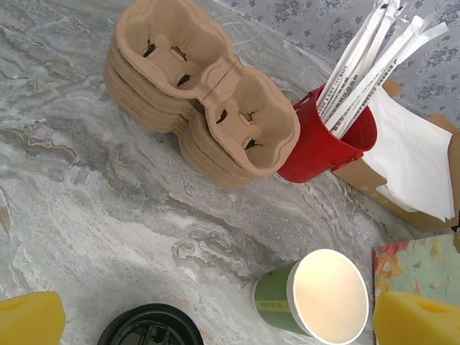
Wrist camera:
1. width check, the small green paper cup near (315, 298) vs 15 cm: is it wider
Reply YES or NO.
NO
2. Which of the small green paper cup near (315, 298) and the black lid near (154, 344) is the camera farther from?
The small green paper cup
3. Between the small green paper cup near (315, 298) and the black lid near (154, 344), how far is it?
17.3 cm
